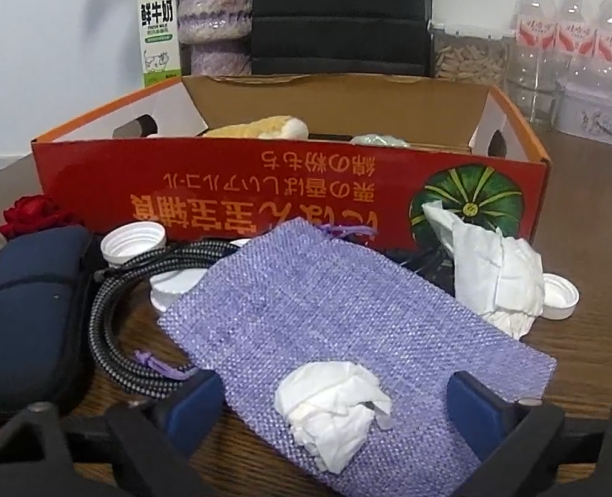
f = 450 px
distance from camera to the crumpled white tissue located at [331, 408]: 145 mm.
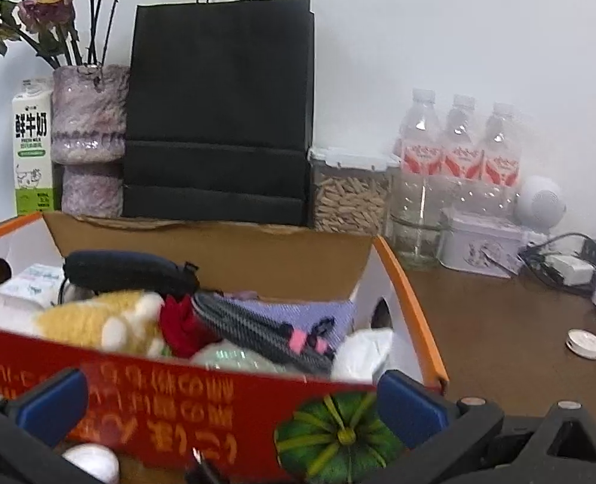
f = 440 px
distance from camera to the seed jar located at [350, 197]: 579 mm.
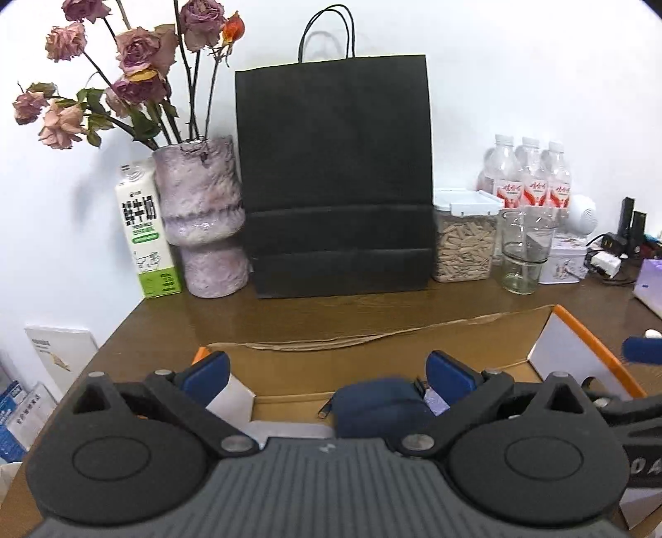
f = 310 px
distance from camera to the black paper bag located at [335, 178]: 393 mm.
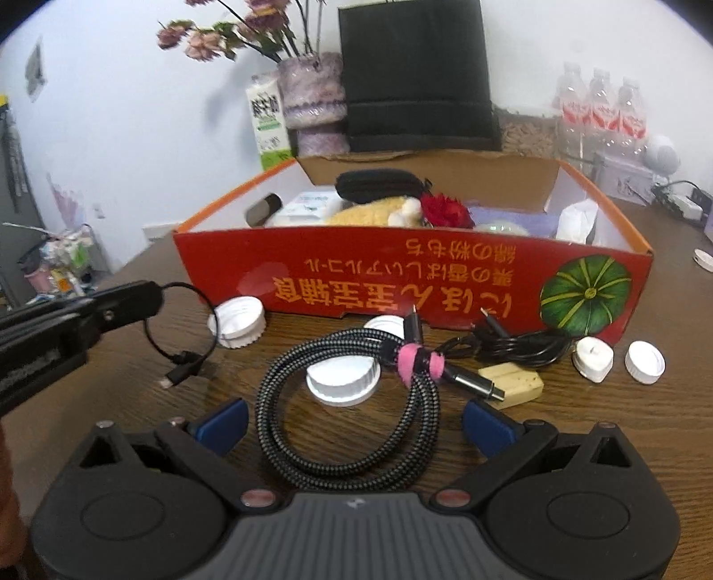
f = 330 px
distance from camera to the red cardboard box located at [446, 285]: 186 mm.
